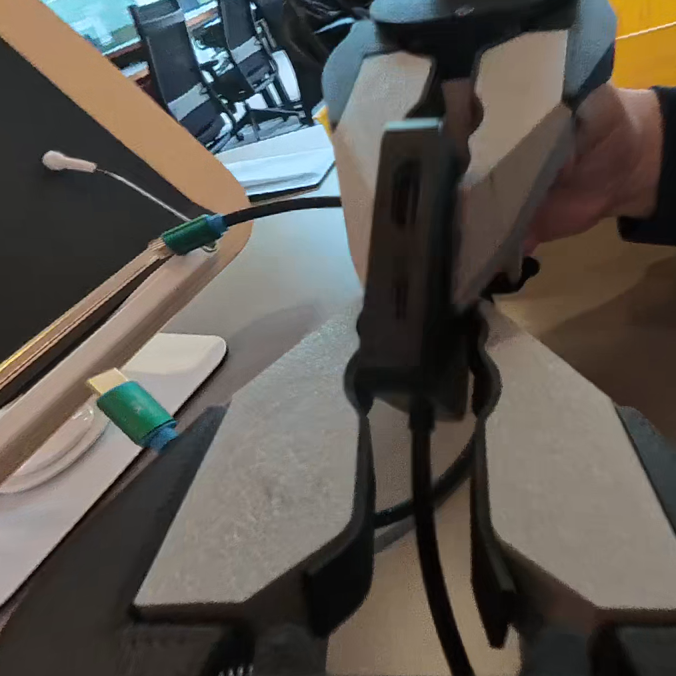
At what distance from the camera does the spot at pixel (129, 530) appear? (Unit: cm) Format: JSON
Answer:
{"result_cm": 7.8}
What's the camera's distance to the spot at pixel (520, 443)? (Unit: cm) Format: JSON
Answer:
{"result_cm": 8.2}
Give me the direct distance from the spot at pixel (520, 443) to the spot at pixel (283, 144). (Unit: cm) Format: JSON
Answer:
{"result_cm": 80.6}
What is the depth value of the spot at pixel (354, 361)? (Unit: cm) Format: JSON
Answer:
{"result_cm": 10.7}
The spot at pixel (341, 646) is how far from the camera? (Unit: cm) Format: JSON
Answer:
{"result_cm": 20.7}
